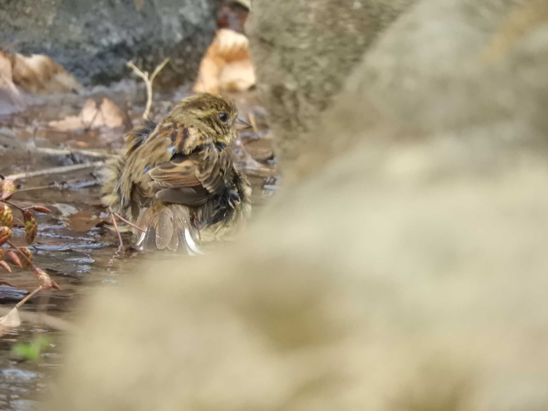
> What would you say the width of the bird located at 181,177 is? Give it in millimetres. A rough figure will do. Return JSON.
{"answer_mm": 93}
> How wide should I open the fingers to get around the thin bare twig located at 57,169? Give it in millimetres. A rough figure will do. Return JSON.
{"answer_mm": 5}
